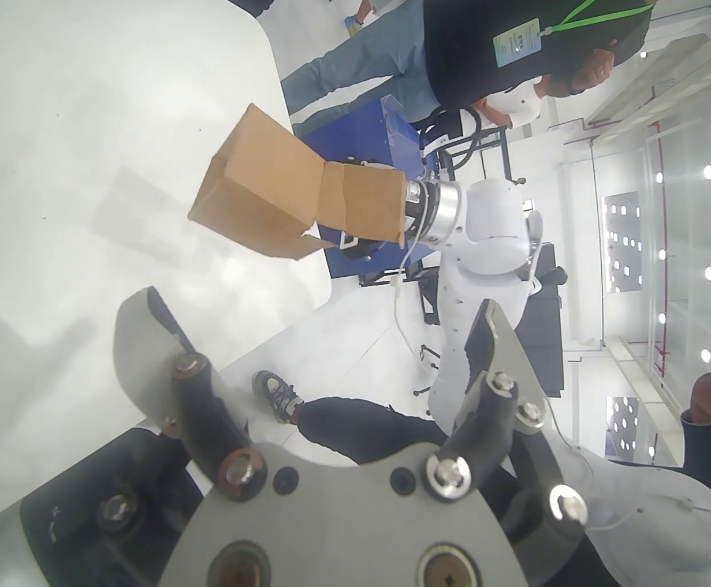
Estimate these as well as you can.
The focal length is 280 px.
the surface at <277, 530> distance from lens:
5.0 cm
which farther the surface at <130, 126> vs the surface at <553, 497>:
The surface at <130, 126>
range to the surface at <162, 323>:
7.9 cm
